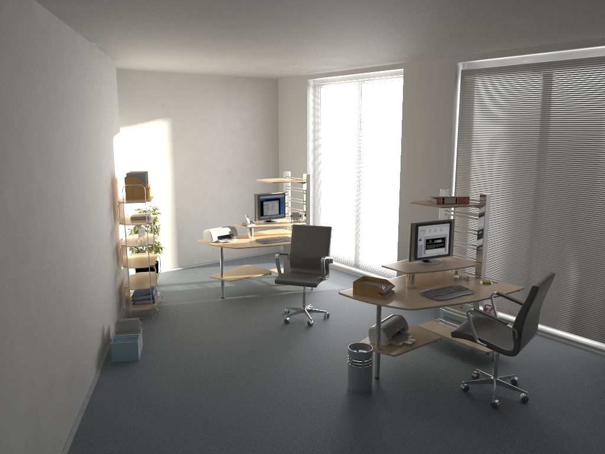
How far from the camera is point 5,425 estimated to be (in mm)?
2612

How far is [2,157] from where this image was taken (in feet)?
8.86

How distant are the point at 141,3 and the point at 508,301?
4842 millimetres

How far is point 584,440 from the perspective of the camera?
3.74 meters

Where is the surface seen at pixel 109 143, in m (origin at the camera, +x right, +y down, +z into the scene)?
(-2.15, -0.92, 5.84)

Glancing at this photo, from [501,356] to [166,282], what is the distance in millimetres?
4637

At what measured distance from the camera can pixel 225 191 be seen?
28.1 ft

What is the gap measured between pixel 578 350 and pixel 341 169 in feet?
13.7

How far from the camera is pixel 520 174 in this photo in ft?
18.6

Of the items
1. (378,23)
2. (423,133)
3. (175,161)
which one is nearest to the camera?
(378,23)

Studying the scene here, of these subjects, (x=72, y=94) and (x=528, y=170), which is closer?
(x=72, y=94)

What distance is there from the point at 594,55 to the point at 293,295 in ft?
14.2

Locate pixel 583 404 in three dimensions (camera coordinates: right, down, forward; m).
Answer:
(2.26, 1.43, 4.22)

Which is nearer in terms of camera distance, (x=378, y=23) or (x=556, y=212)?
(x=378, y=23)

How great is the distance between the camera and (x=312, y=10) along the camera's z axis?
11.9ft

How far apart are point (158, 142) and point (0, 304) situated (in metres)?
5.44

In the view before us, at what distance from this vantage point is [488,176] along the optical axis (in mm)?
5989

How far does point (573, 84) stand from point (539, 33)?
0.90 m

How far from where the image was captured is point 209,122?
27.0 feet

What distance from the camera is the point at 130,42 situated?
5021 mm

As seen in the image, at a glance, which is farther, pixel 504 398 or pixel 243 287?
pixel 243 287

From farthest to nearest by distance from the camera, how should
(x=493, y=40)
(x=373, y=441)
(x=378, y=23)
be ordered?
1. (x=493, y=40)
2. (x=378, y=23)
3. (x=373, y=441)

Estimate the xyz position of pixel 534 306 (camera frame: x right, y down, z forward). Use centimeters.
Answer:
(180, 62, 406)
